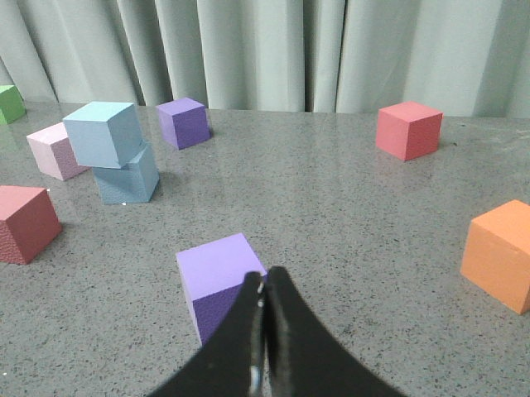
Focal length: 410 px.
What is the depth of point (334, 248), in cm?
43.2
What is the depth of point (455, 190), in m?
0.509
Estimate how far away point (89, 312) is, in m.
0.379
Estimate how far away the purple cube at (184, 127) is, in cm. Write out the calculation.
Real size ≈ 8.1 cm
Opposite edges: (178, 99), (189, 146)
Size in pixels = √((189 − 178)² + (146 − 99)²) = 48 px
Depth = focal length × real size / size in pixels = 410 × 8.1 / 48 = 69.2 cm
